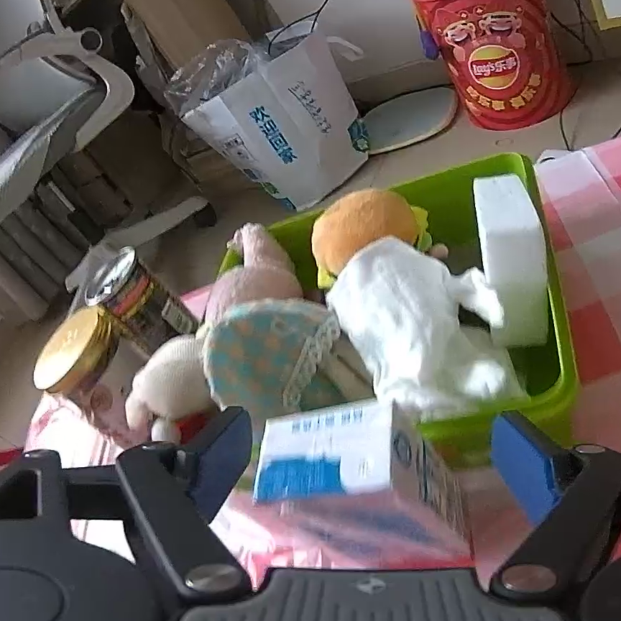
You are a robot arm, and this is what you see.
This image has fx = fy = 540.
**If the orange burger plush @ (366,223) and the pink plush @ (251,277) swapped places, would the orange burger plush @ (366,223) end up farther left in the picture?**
yes

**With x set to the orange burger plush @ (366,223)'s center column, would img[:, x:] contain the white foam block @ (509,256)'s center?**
yes

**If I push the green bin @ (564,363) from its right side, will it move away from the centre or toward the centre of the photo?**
toward the centre

